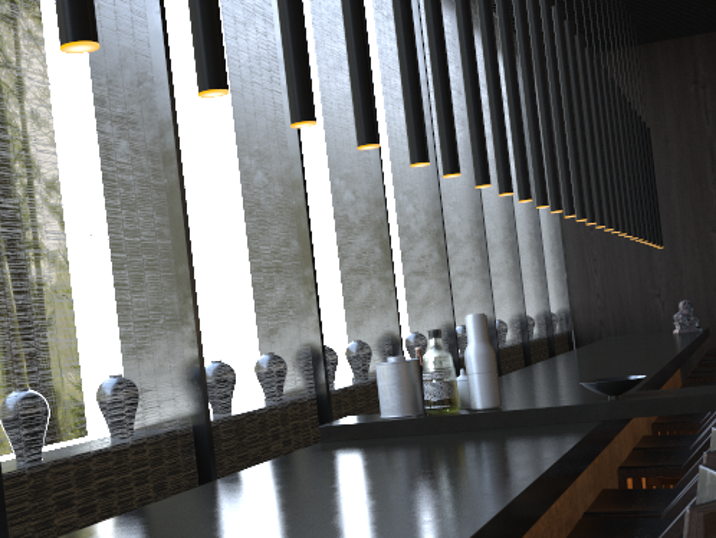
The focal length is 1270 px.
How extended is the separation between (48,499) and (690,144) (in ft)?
39.1

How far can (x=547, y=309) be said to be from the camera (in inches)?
534

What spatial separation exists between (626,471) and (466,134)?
6296mm

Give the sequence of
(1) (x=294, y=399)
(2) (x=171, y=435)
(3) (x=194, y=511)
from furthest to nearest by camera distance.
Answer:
(1) (x=294, y=399), (2) (x=171, y=435), (3) (x=194, y=511)

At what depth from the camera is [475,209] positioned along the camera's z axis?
10765 mm

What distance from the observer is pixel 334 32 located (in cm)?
749

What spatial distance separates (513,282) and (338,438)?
25.1 feet

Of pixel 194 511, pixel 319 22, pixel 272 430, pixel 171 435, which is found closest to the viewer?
pixel 194 511

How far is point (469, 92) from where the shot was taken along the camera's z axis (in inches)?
191

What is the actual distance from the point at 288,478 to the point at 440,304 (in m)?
5.76

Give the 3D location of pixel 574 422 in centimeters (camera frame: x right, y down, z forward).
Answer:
(74, 52, 439)

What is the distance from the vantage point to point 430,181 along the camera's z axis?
30.6 feet

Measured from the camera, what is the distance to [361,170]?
7.69 m

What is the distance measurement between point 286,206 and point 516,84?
138 centimetres

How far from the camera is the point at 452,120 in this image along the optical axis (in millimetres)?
4339

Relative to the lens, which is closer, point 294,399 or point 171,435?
point 171,435

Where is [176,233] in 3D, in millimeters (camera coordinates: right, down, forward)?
(-720, -139, 5009)

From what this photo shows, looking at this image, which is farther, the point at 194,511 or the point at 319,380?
the point at 319,380

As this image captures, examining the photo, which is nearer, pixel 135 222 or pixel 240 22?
pixel 135 222

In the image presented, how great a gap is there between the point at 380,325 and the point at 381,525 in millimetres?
5097

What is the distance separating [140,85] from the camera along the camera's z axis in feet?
16.6

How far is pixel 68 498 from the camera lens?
404 cm

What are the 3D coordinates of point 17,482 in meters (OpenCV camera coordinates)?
(-1.03, 0.64, 3.76)
